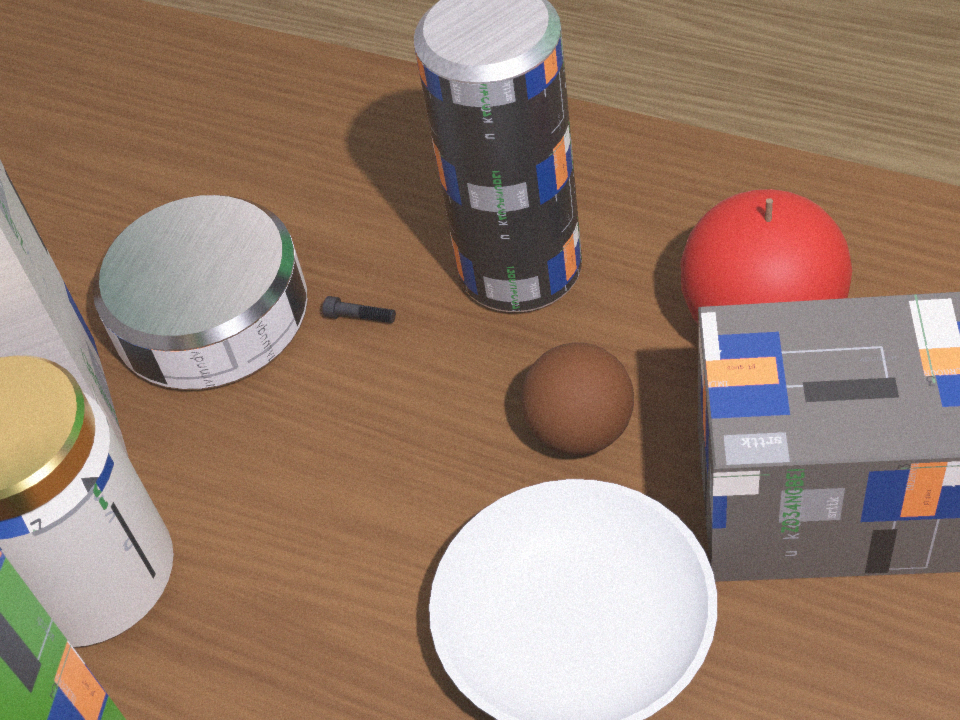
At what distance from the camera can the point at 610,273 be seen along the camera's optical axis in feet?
2.016

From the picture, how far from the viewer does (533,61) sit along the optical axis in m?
0.505

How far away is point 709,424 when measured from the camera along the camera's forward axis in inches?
18.59

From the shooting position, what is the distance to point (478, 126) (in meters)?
0.520

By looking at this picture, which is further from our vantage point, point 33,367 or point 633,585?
point 633,585

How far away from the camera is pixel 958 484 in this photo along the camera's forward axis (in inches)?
18.35

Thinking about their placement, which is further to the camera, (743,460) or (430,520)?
(430,520)

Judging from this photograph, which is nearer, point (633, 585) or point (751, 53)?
point (633, 585)

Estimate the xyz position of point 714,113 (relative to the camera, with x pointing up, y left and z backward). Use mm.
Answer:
(304, -289, -1789)

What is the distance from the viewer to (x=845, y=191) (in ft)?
2.059

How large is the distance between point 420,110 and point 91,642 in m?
0.298

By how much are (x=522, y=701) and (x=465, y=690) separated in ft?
0.074

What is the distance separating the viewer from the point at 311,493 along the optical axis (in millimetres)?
564

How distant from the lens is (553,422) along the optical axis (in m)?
0.533

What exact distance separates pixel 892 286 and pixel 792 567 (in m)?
0.145

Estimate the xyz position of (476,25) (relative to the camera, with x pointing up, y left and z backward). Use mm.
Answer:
(119, 1, -516)

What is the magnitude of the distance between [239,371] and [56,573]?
13.2 cm
